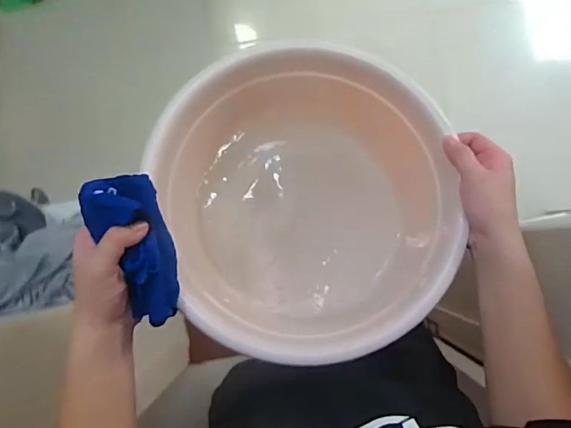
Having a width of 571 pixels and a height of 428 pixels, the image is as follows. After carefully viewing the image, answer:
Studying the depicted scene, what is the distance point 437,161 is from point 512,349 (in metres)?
0.21

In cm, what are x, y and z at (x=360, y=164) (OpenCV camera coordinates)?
(10.2, -6.7, 61.3)

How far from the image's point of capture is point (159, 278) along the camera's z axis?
1.398ft

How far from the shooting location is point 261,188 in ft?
2.03

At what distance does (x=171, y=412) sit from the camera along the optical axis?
1.30 meters

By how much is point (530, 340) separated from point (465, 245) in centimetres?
11.1

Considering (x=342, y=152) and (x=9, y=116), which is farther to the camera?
(x=9, y=116)

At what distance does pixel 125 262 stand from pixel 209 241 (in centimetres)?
17.7

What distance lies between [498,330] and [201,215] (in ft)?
1.21

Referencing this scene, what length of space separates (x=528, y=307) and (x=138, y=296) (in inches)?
15.02

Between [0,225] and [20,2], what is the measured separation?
99.1 centimetres

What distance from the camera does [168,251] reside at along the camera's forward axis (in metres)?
0.44

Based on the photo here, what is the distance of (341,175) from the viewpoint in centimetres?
61.9

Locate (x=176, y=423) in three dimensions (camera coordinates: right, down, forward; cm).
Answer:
(-29.9, 57.7, 129.5)

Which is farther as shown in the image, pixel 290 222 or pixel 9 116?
pixel 9 116

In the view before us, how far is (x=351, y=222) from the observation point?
24.27 inches

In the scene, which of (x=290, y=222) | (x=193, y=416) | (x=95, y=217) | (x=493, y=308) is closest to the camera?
(x=95, y=217)

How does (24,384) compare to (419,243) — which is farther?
(24,384)

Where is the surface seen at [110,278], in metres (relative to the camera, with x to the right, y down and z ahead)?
(-0.151, 0.056, 0.408)

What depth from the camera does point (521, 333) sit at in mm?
451

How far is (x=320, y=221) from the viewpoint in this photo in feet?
2.04

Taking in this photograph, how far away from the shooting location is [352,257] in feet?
2.00

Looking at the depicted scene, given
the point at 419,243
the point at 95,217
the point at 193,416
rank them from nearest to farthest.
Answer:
the point at 95,217
the point at 419,243
the point at 193,416
